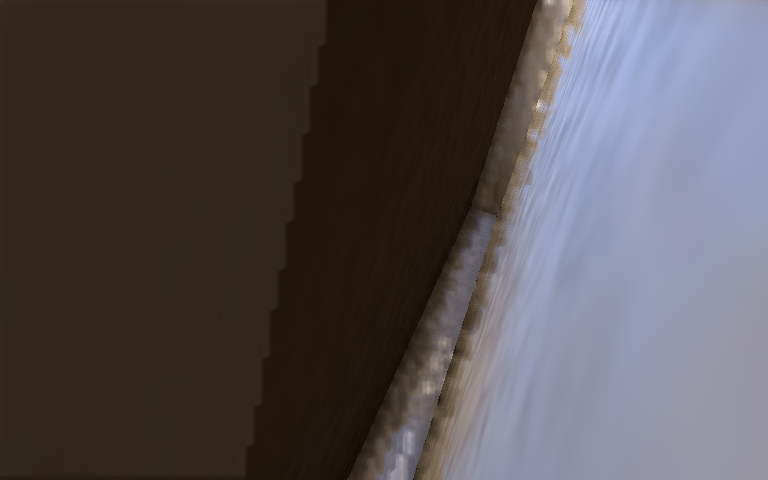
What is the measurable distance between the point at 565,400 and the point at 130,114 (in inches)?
6.07

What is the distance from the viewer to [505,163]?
2.471 m

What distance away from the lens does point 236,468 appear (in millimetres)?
364

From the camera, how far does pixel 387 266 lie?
0.707 m

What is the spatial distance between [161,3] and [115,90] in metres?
0.031

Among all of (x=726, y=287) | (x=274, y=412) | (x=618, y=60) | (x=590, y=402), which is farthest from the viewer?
(x=274, y=412)

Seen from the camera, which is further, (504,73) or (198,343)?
(504,73)

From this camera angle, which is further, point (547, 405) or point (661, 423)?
point (547, 405)

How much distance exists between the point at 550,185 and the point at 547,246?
0.111 metres

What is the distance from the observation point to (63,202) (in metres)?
0.140

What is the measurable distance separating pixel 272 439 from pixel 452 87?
54.5 cm

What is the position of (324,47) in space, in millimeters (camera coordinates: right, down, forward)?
(-33, -107, 268)

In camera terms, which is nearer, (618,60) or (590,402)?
(590,402)

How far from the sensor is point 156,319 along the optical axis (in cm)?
20.2

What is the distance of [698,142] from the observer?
0.097 metres

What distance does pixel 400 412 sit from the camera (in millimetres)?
1385

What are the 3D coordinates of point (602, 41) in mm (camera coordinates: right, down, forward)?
(156, -142, 345)

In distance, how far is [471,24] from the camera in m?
0.703

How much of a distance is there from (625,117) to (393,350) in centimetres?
108.4

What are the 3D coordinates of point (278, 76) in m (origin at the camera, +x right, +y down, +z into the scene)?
(-0.051, -0.079, 0.231)

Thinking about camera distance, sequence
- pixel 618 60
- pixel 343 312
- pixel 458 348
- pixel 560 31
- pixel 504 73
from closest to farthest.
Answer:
pixel 618 60 → pixel 343 312 → pixel 458 348 → pixel 504 73 → pixel 560 31

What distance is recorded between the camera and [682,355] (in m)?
0.073

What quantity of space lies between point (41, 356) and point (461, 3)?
0.578 metres
